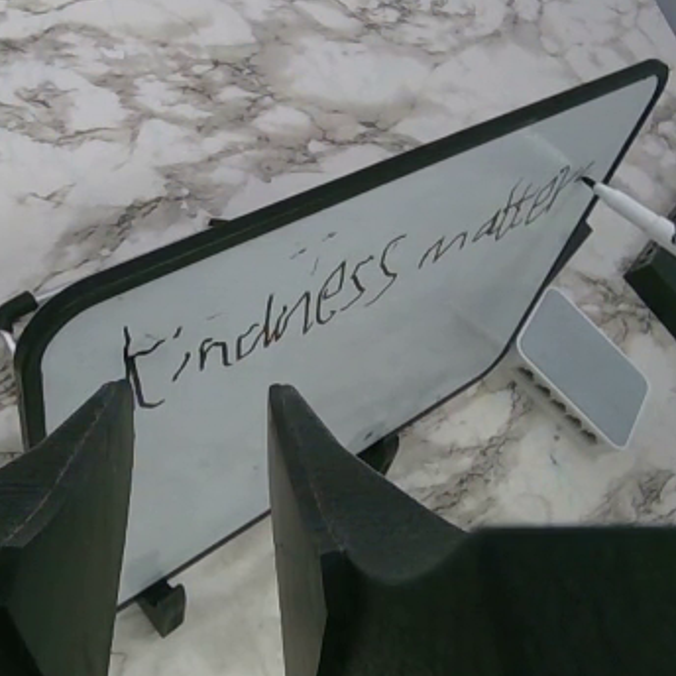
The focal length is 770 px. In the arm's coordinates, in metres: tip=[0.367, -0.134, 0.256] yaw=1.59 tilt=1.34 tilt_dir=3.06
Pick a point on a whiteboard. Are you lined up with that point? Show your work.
Whiteboard: pixel (378, 289)
Going straight down, the gripper lands at: (14, 556)
Offset right in the image ≈ 0.098 m
Offset up in the image ≈ 0.079 m
Image right, in the arm's axes = (cos(yaw), sin(yaw)) = (cos(1.59), sin(1.59)) = (-0.019, 1.000)
Image up, in the arm's axes = (-sin(yaw), cos(yaw)) = (-1.000, -0.019)
Move = offset right × image right + offset up × image up = 0.098 × (-0.019, 1.000) + 0.079 × (-1.000, -0.019) = (-0.081, 0.096) m
New position = tip + move = (0.367, -0.134) + (-0.081, 0.096) = (0.286, -0.038) m
Distance to move = √((-0.081)² + 0.096²) = 0.126 m
Lined up (within 0.02 m)? 0.126 ≥ 0.02, so no
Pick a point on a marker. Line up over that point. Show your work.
Marker: pixel (663, 230)
Going straight down, the gripper lands at: (14, 556)
Offset right in the image ≈ 0.227 m
Offset up in the image ≈ 0.121 m
Image right, in the arm's axes = (cos(yaw), sin(yaw)) = (cos(1.59), sin(1.59)) = (-0.019, 1.000)
Image up, in the arm's axes = (-sin(yaw), cos(yaw)) = (-1.000, -0.019)
Move = offset right × image right + offset up × image up = 0.227 × (-0.019, 1.000) + 0.121 × (-1.000, -0.019) = (-0.125, 0.225) m
New position = tip + move = (0.367, -0.134) + (-0.125, 0.225) = (0.242, 0.091) m
Distance to move = √((-0.125)² + 0.225²) = 0.257 m
Lined up already (within 0.02 m)? 0.257 ≥ 0.02, so no
